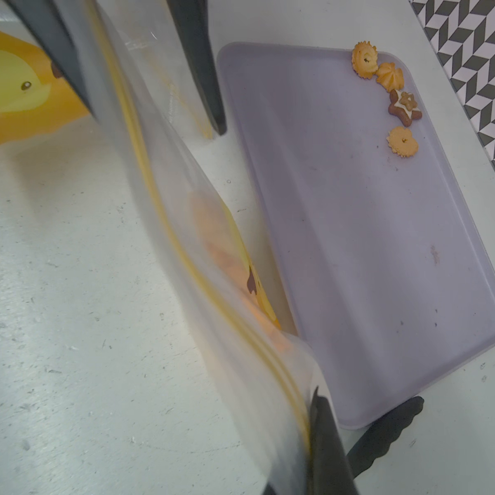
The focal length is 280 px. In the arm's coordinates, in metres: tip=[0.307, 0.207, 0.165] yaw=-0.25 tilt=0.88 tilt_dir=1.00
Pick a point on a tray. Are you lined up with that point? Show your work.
Tray: at (395, 298)
Spot straight below the gripper: (287, 412)
Gap right in the picture: about 0.190 m
Gap up in the picture: about 0.085 m
Picture right, in the arm's axes = (cos(yaw), sin(yaw)) = (cos(-0.25), sin(-0.25)) = (0.969, -0.247)
Picture up, in the arm's axes = (-sin(yaw), cos(yaw)) = (0.247, 0.969)
Move = gap right * picture right + gap up * picture up = 0.190 * (0.969, -0.247) + 0.085 * (0.247, 0.969) = (0.205, 0.035) m
Target = tip + move = (0.307, 0.207) + (0.205, 0.035) = (0.512, 0.242) m
Distance to move = sqrt(0.205^2 + 0.035^2) = 0.208 m
Lined up (within 0.02 m)? 0.208 >= 0.02, so no
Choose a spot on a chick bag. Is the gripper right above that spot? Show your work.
Chick bag: at (10, 98)
Spot straight below the gripper: (287, 412)
Gap right in the picture: about -0.157 m
Gap up in the picture: about 0.160 m
Picture right, in the arm's axes = (cos(yaw), sin(yaw)) = (cos(-0.25), sin(-0.25)) = (0.969, -0.247)
Picture up, in the arm's axes = (-sin(yaw), cos(yaw)) = (0.247, 0.969)
Move = gap right * picture right + gap up * picture up = -0.157 * (0.969, -0.247) + 0.160 * (0.247, 0.969) = (-0.113, 0.194) m
Target = tip + move = (0.307, 0.207) + (-0.113, 0.194) = (0.194, 0.401) m
Distance to move = sqrt((-0.113)^2 + 0.194^2) = 0.225 m
Lined up (within 0.02 m)? 0.225 >= 0.02, so no
